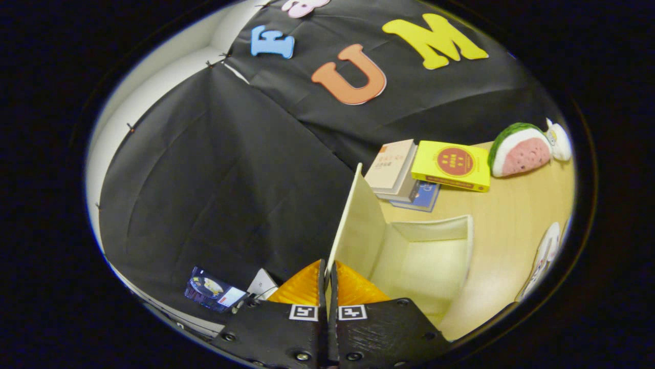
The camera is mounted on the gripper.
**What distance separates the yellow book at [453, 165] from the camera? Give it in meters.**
Roughly 0.422 meters from the viewpoint.

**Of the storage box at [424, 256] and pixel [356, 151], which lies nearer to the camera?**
The storage box at [424, 256] is closest.

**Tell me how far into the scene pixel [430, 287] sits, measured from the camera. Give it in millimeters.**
277 millimeters.

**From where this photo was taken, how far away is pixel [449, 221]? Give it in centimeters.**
Estimated at 27.9 centimeters.

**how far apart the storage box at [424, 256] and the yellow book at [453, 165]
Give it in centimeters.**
Roughly 33.4 centimeters.

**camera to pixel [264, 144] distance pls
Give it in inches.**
Pixel [264, 144] sits about 32.4 inches away.

